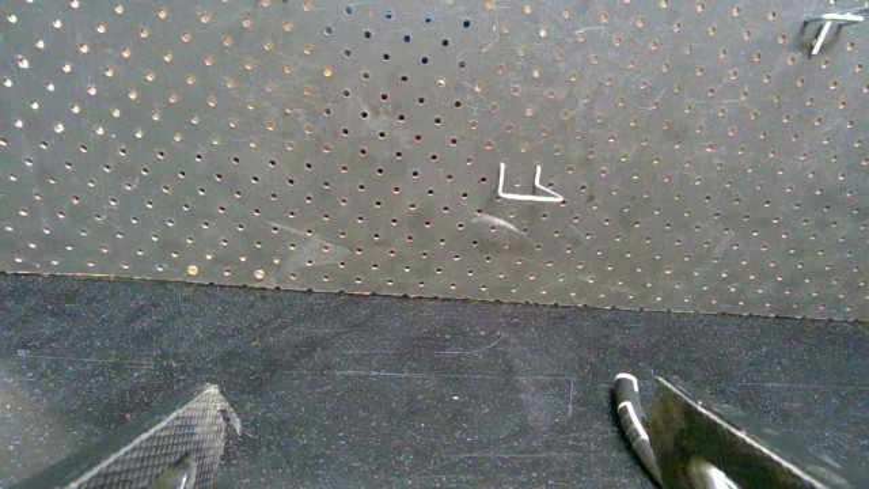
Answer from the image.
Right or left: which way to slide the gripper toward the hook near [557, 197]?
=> Confirmed: right.
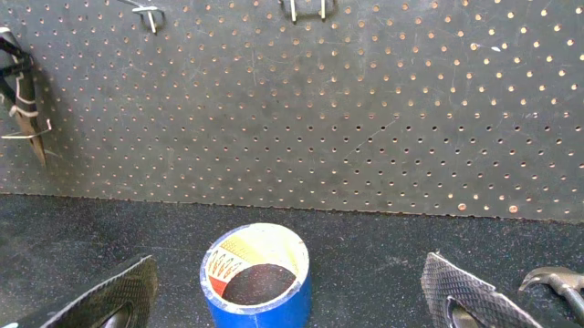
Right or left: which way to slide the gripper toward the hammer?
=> Confirmed: right.
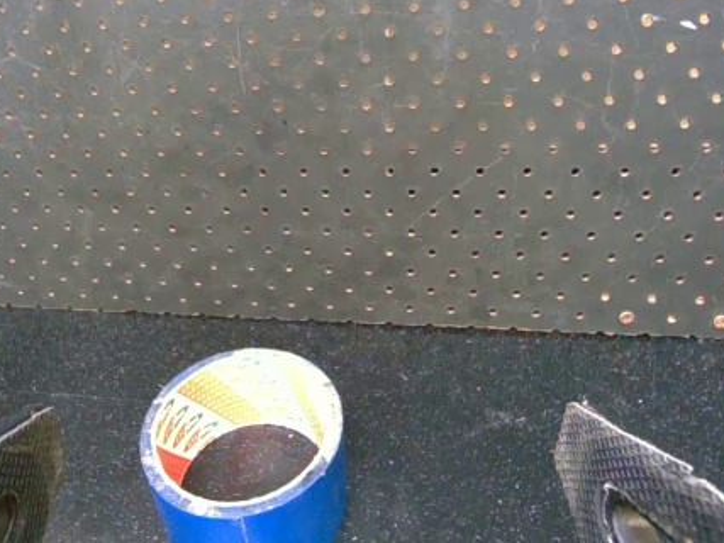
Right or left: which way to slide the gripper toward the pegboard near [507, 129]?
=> Confirmed: right.
